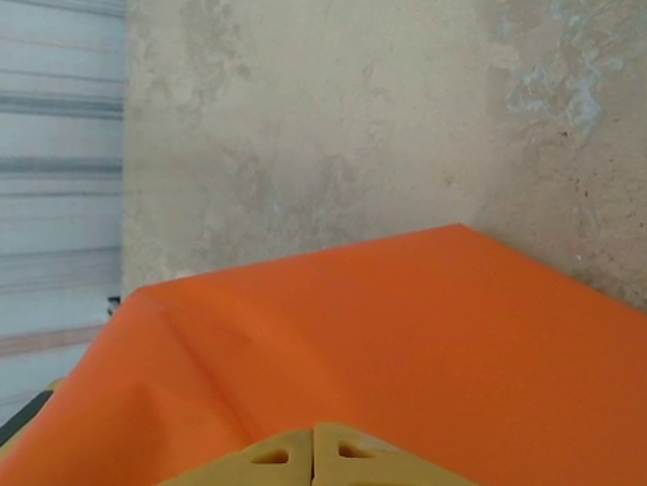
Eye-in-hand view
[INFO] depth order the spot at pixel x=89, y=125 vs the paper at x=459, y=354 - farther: The spot at pixel x=89, y=125.
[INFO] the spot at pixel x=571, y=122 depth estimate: 214 millimetres.
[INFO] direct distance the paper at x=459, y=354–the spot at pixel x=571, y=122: 111 millimetres.
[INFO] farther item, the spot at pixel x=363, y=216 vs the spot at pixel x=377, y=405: The spot at pixel x=363, y=216.
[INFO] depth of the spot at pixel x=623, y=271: 202 millimetres.
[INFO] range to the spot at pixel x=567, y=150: 216 millimetres.
